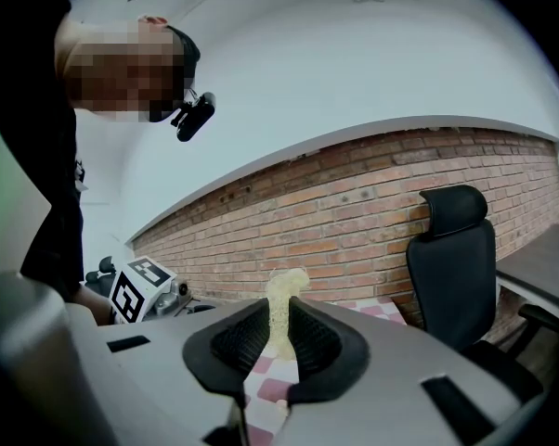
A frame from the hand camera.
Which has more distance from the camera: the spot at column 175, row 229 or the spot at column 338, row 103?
The spot at column 175, row 229
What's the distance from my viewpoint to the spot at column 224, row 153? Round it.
Around 0.62 m
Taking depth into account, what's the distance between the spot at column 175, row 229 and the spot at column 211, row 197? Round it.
Around 0.54 m
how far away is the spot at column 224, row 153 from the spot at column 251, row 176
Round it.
Around 0.19 m
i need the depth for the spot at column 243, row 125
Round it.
Around 0.57 m
